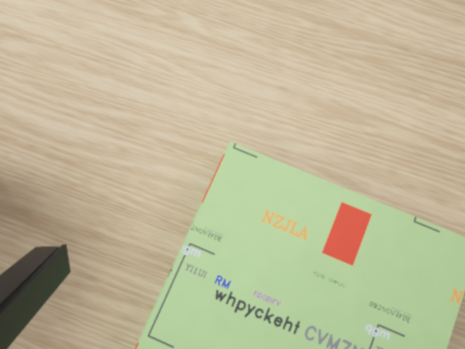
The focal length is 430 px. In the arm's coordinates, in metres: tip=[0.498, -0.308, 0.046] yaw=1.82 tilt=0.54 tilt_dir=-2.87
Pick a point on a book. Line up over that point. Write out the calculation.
Book: at (301, 288)
Spot straight below the gripper: (285, 255)
Error right in the image ≈ 0.009 m
Error up in the image ≈ -0.015 m
Image right, in the arm's axes = (cos(yaw), sin(yaw)) = (cos(1.82), sin(1.82)) = (-0.247, 0.969)
Image up, in the arm's axes = (-sin(yaw), cos(yaw)) = (-0.969, -0.247)
Move = error right × image right + error up × image up = 0.009 × (-0.247, 0.969) + (-0.015) × (-0.969, -0.247) = (0.012, 0.012) m
Goal = tip + move = (0.498, -0.308) + (0.012, 0.012) = (0.510, -0.296) m
Distance to move = √(0.012² + 0.012²) = 0.017 m
Lined up to begin with (within 0.02 m)? 0.017 < 0.02, so yes
